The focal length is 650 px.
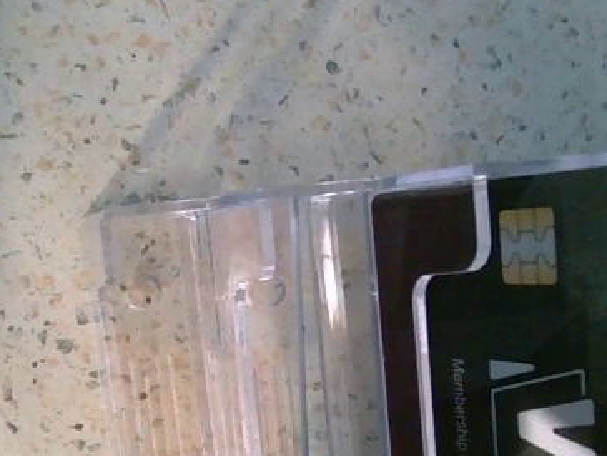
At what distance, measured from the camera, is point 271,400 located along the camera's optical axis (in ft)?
0.508

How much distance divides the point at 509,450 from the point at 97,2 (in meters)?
0.123

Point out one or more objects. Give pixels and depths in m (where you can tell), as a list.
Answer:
- clear stand (208,358)
- black VIP card (582,376): 0.089 m

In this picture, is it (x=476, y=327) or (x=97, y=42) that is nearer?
(x=476, y=327)

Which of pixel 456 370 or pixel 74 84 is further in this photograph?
pixel 74 84

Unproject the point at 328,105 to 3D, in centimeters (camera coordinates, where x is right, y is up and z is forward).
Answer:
(0.6, 2.9, 16.0)

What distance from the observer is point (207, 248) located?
0.152 m

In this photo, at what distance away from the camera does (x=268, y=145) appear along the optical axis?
0.512 ft

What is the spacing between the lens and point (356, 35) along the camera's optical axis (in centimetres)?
16.2

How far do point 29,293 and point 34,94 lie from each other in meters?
0.043

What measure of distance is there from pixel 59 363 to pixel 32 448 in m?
0.020

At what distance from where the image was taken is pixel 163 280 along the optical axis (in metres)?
0.149

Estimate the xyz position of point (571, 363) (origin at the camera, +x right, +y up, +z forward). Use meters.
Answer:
(0.038, -0.019, 0.090)

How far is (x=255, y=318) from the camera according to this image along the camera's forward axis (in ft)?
0.504

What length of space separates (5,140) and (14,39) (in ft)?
0.071

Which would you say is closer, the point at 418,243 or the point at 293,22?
the point at 418,243

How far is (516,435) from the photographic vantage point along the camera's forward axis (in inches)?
3.78

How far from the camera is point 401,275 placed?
0.106 m
